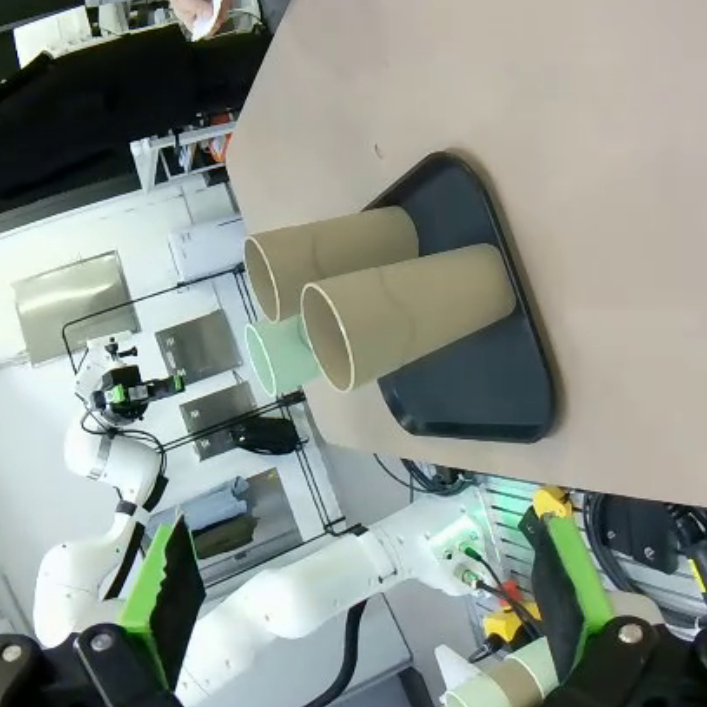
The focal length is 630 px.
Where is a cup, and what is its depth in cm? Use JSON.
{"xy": [374, 320], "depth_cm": 43.6}
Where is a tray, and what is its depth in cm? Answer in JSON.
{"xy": [485, 386], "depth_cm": 58.4}
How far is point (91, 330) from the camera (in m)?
4.026
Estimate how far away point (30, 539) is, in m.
3.774
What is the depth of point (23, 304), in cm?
389.9
